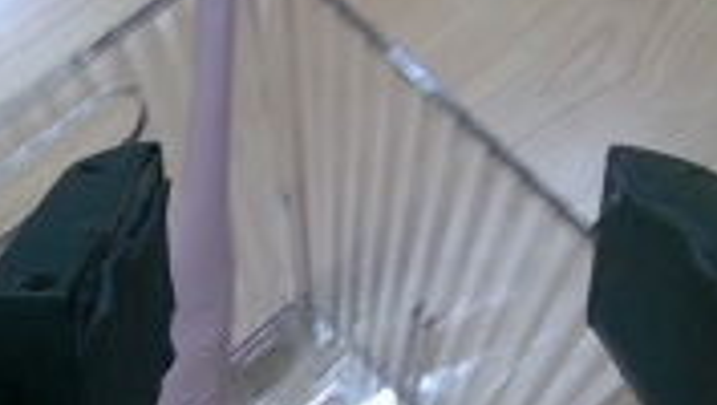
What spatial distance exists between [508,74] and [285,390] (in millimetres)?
117

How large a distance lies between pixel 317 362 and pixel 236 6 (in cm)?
11.4

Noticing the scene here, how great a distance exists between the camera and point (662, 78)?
0.265m

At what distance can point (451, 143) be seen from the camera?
12.8 cm

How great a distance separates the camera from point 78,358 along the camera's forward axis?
75 millimetres

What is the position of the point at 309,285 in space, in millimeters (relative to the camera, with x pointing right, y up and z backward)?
(-13, -21, -222)

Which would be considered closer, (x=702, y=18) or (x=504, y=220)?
(x=504, y=220)

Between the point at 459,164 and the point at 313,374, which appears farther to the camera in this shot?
the point at 313,374

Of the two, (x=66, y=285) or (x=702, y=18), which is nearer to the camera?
(x=66, y=285)

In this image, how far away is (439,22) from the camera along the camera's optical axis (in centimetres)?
27.7

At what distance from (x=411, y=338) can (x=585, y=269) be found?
0.077 meters

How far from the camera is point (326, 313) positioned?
0.223 metres

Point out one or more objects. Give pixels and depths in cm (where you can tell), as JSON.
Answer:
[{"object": "clear ribbed plastic box", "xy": [423, 107]}, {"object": "pink toothbrush", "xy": [204, 208], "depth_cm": 14.0}]

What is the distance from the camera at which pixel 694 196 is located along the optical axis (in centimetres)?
9.5

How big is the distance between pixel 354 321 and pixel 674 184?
0.123 m

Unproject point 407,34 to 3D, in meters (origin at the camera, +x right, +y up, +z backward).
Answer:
(0.015, 0.052, -0.274)

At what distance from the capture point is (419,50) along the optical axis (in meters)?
0.271

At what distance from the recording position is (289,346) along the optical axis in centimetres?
22.3
